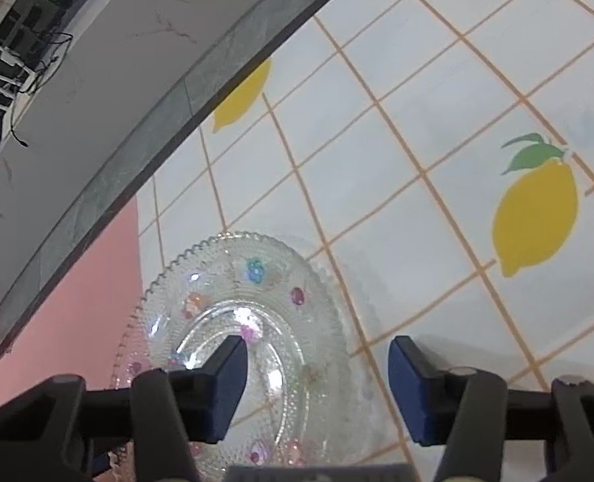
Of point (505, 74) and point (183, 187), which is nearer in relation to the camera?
point (505, 74)

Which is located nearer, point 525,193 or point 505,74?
point 525,193

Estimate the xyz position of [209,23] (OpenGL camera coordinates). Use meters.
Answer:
(-0.227, 0.553, -1.179)

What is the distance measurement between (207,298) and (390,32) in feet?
0.510

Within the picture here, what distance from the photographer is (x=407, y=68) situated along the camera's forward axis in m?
0.213

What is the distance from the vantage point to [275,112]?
0.263 m

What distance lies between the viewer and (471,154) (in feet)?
0.581

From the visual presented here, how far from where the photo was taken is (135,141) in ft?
4.347

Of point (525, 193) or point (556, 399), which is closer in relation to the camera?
point (556, 399)

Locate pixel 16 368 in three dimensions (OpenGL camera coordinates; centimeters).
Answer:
(-26.0, -11.8, -39.8)

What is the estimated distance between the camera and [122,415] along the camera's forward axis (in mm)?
86

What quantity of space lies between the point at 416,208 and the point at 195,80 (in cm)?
116.1

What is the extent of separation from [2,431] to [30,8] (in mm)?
1511

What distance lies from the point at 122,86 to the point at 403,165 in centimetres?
122.2

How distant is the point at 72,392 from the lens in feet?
0.267

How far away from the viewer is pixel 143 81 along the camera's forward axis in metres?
1.246

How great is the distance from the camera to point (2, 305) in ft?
5.433

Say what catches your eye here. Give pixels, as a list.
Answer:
- glass plate (255, 354)
